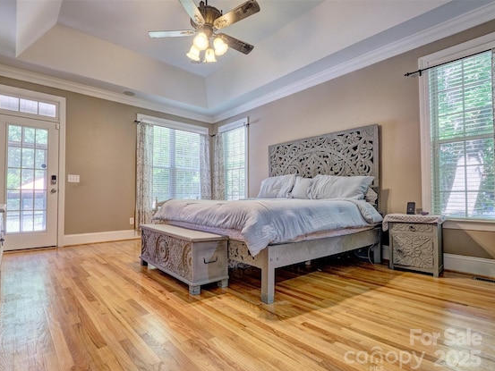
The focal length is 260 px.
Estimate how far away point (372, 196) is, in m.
3.211
